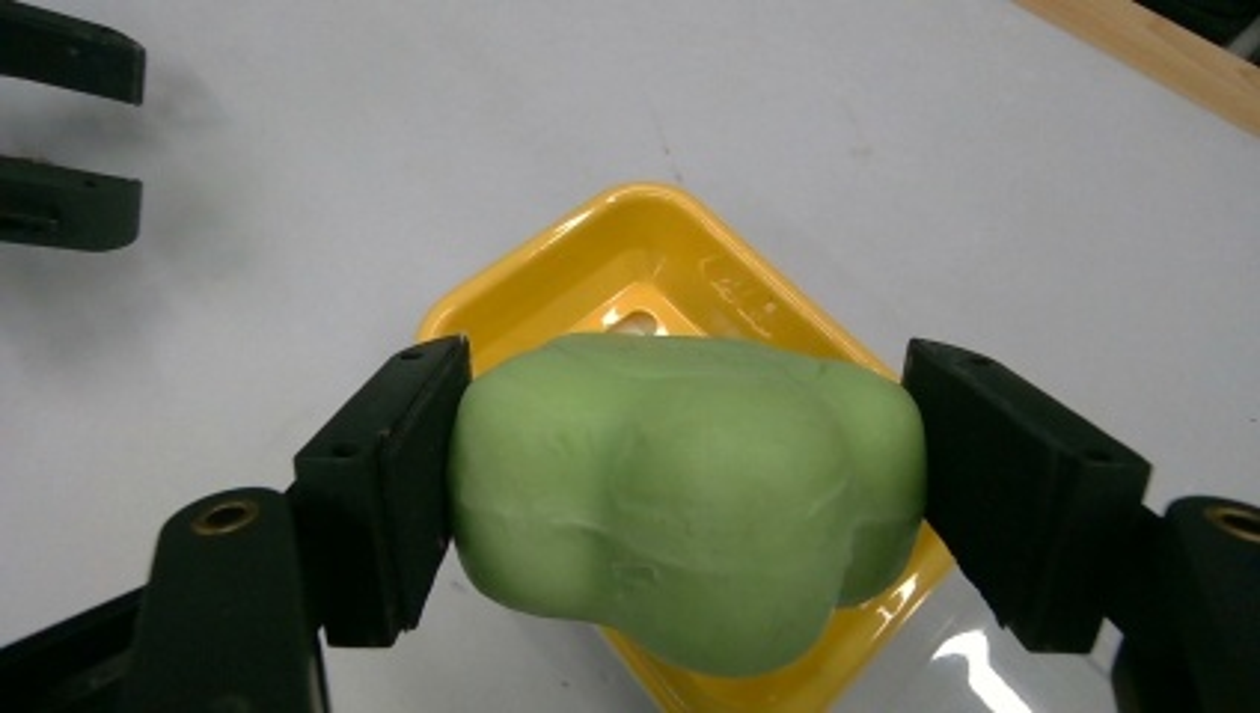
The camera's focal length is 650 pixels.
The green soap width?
Roughly 39mm
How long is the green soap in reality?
Roughly 61mm
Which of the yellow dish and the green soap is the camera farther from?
The yellow dish
